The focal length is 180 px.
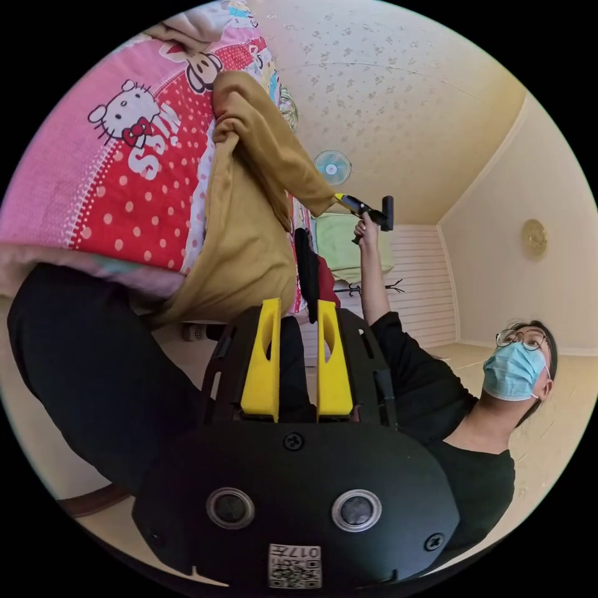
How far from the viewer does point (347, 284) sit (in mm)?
2699

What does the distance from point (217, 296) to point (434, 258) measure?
11.817 ft

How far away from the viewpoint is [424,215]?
2389 mm

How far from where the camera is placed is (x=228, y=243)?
218 mm

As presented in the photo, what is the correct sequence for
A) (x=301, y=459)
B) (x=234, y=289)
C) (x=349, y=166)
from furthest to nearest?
(x=349, y=166) → (x=234, y=289) → (x=301, y=459)

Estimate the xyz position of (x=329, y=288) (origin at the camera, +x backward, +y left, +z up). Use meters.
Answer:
(-1.066, -0.172, 0.111)

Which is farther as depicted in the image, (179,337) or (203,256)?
(179,337)

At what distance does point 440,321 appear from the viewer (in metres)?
2.572

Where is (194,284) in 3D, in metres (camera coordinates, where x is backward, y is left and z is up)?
(-0.178, 0.122, 0.024)

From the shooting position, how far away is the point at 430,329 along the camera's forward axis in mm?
2601

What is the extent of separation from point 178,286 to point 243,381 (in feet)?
0.532

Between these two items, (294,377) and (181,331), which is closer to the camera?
(294,377)

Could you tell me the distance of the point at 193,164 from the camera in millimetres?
141

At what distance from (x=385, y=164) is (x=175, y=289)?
238.0 cm

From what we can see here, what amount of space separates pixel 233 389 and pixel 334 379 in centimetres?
4.4

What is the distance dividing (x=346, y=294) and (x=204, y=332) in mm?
2308

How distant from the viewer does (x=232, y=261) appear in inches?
9.30

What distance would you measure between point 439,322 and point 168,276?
3.575m

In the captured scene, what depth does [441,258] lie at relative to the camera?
8.508 feet

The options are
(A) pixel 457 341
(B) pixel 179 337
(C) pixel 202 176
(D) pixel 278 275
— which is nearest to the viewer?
(C) pixel 202 176

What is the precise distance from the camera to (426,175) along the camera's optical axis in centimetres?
154.9

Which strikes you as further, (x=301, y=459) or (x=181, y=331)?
(x=181, y=331)

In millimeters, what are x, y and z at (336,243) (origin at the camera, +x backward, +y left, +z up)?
(-2466, -504, 917)
